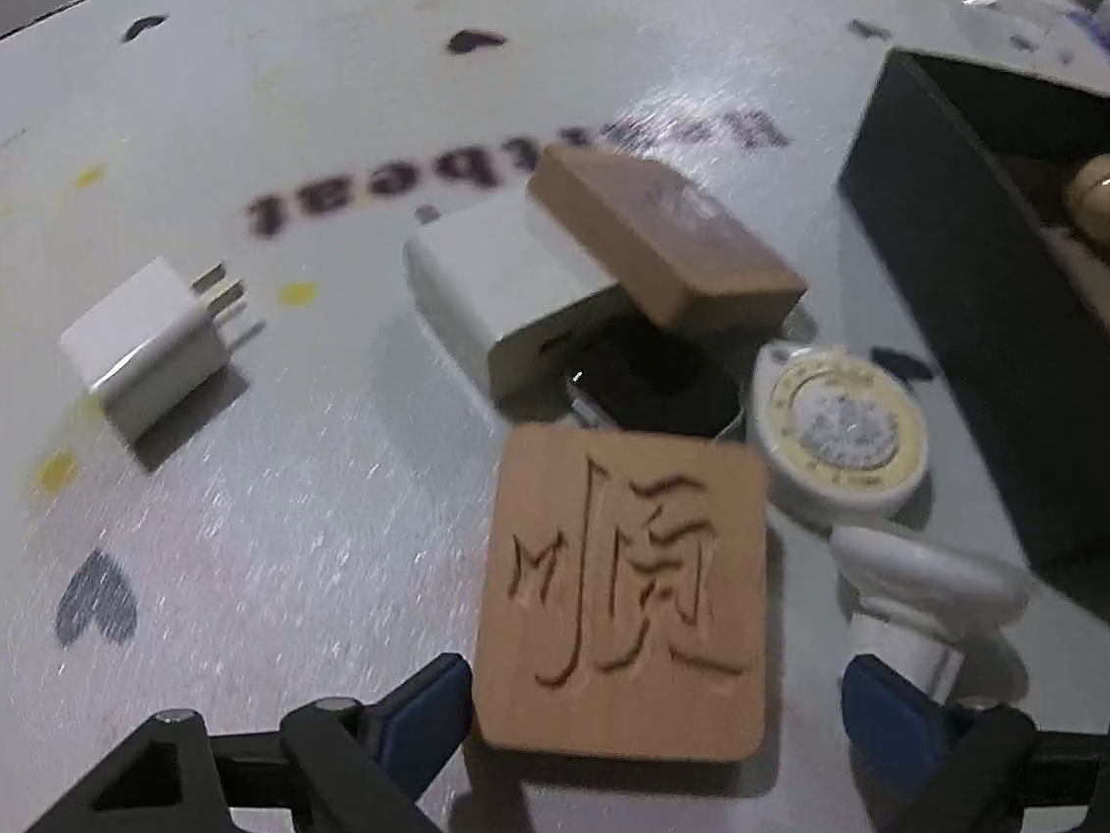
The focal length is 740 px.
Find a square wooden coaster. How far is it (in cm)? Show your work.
Location: (620, 638)
Edge pixels: (484, 583), (763, 606)
Size in pixels = √((763 − 484)² + (606 − 583)²) = 280 px
Actual size ≈ 5.9 cm
Depth = focal length × actual size ÷ size in pixels = 740 × 5.9 ÷ 280 = 15.6 cm
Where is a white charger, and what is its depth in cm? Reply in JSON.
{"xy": [148, 343], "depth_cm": 15.8}
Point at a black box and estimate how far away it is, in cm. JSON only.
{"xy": [1102, 428], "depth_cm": 16.4}
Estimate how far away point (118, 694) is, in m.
0.141
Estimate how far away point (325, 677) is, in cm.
15.4
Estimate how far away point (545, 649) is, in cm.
14.6
